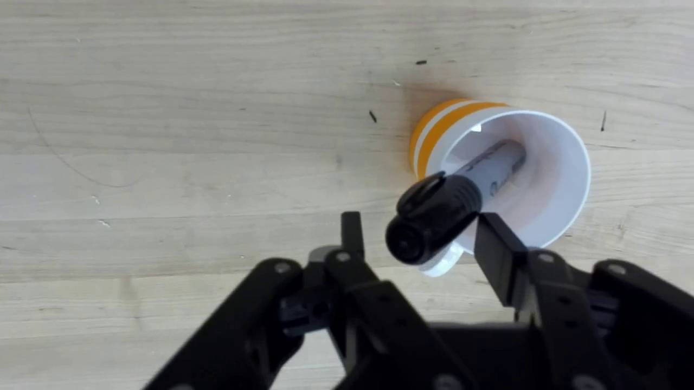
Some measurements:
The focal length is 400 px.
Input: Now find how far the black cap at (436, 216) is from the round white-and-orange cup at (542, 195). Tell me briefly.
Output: Around 8.7 centimeters.
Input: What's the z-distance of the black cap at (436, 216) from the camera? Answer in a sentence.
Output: That's 16.8 centimeters.
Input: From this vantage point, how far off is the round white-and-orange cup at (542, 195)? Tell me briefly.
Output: Looks like 21.9 centimeters.
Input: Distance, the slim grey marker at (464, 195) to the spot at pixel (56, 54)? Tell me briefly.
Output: Roughly 23.0 centimeters in a straight line.
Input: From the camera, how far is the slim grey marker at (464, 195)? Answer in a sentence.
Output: The camera is 18.2 centimeters from the slim grey marker at (464, 195).
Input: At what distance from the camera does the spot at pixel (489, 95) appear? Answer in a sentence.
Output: I'd estimate 25.5 centimeters.
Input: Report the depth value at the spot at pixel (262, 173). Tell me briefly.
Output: Looks like 25.3 centimeters.
